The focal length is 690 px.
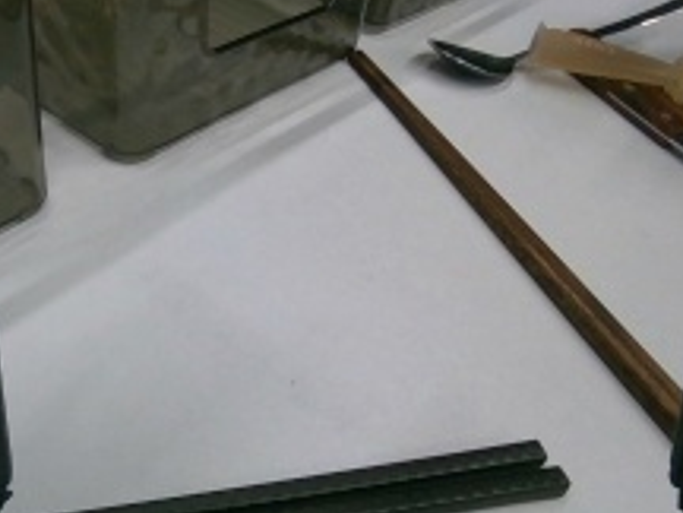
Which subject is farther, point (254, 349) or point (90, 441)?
point (254, 349)

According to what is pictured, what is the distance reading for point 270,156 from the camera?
0.259 meters

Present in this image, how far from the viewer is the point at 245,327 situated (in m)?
0.194

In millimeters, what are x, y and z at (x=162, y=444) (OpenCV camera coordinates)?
(-43, 46, 160)

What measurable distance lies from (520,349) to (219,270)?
0.095 metres

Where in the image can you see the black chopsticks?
[273, 501]

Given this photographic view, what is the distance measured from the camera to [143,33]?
8.29 inches

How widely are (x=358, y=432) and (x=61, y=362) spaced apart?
3.13 inches

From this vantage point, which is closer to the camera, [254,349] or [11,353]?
[11,353]

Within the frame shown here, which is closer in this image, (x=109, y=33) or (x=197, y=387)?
(x=197, y=387)

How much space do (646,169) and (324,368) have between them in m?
0.198

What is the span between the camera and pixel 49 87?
0.775ft

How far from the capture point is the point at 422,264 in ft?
0.764

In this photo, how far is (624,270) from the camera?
25.5cm

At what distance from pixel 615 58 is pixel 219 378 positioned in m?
0.265

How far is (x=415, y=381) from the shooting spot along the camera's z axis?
7.66 inches

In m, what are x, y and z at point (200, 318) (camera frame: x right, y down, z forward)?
(-0.041, 0.018, 0.193)

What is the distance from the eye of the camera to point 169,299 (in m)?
0.196
